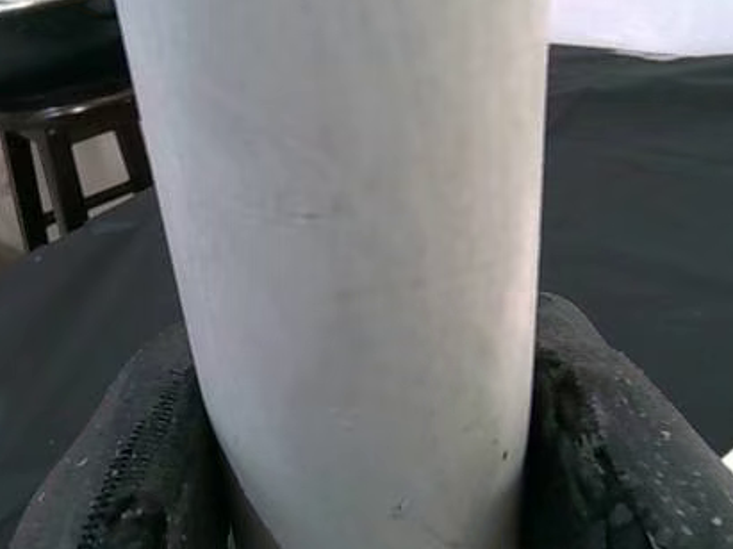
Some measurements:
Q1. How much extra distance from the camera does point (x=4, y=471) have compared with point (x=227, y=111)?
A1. 28.9cm

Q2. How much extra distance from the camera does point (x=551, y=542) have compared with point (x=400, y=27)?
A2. 2.3cm

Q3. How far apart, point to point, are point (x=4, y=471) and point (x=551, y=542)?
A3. 34.1cm

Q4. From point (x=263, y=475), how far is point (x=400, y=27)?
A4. 4.3cm

